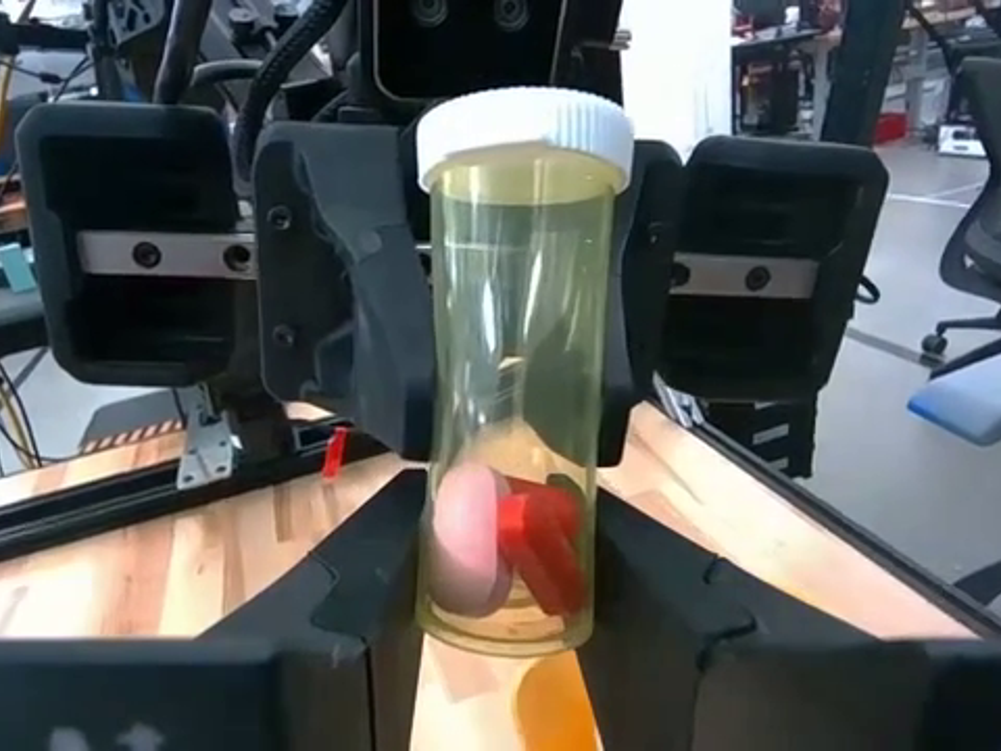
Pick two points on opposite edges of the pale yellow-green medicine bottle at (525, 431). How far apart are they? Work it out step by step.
Actual size: about 6.5 cm
Opposite edges: (525, 88), (525, 656)
Apparent size = 656 - 88 = 568 px
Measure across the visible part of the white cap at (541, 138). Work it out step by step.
Actual size: about 2.6 cm
Opposite edges: (417, 137), (632, 140)
Apparent size = sqrt((632 - 417)^2 + (140 - 137)^2) = 215 px
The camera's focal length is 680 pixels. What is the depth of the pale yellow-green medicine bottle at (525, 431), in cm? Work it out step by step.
Distance = focal length * actual size / apparent size = 680 * 6.5 / 568 = 7.8 cm
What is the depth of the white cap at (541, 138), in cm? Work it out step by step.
Distance = focal length * actual size / apparent size = 680 * 2.6 / 215 = 8.2 cm
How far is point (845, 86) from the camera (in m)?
0.65
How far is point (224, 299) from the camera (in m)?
0.16
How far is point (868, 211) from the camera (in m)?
0.15
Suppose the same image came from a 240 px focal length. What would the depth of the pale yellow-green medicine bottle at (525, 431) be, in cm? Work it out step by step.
Distance = focal length * actual size / apparent size = 240 * 6.5 / 568 = 2.7 cm
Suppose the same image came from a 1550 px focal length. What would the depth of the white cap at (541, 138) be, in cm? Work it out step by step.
Distance = focal length * actual size / apparent size = 1550 * 2.6 / 215 = 18.7 cm
